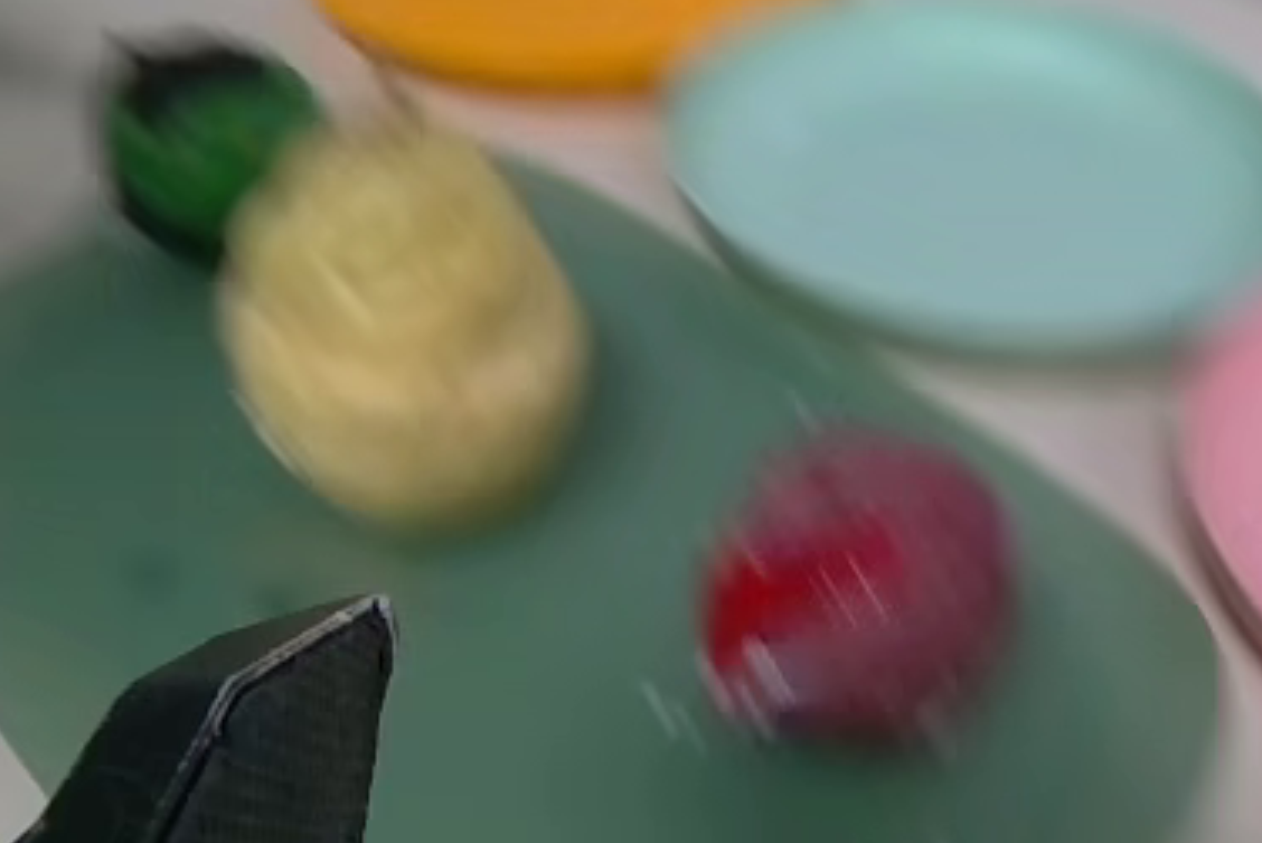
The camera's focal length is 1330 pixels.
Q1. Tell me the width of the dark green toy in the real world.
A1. Around 1.8 inches across.

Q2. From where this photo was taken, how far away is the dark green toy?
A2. Around 12.7 inches.

